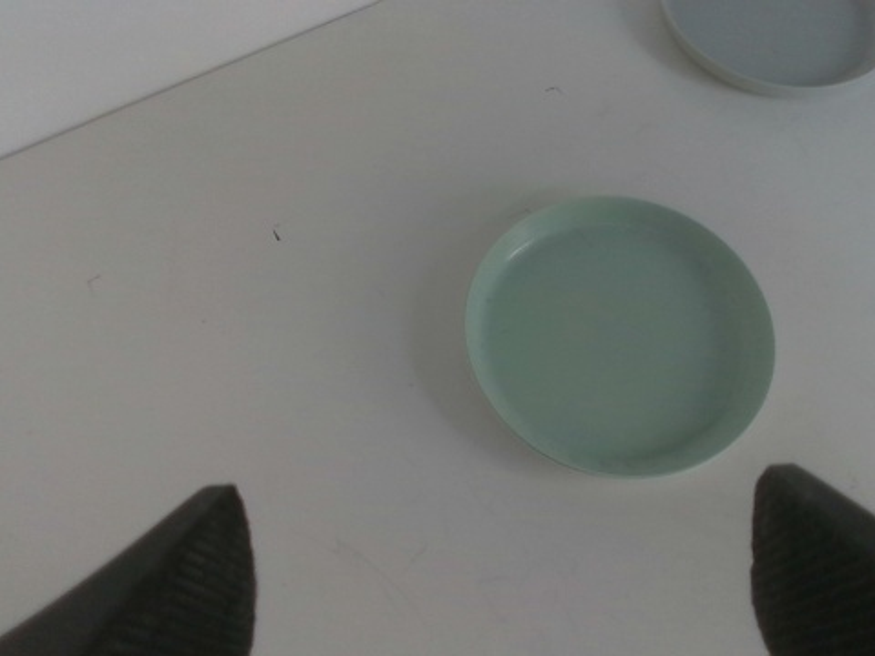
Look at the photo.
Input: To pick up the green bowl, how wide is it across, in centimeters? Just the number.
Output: 18.6
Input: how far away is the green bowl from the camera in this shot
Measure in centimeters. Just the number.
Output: 53.0
